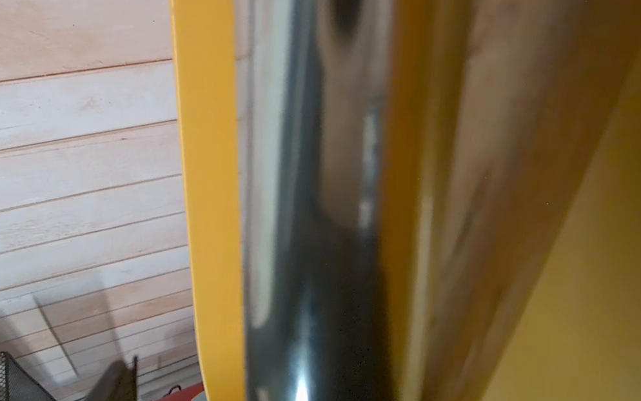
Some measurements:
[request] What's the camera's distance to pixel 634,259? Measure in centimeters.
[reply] The depth of pixel 634,259 is 10.4 cm.
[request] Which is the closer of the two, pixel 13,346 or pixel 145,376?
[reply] Comparing pixel 13,346 with pixel 145,376, the nearer to the camera is pixel 13,346.
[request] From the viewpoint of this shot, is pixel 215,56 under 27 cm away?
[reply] yep
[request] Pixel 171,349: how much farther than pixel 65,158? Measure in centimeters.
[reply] The depth of pixel 171,349 minus the depth of pixel 65,158 comes out to 49.4 cm.
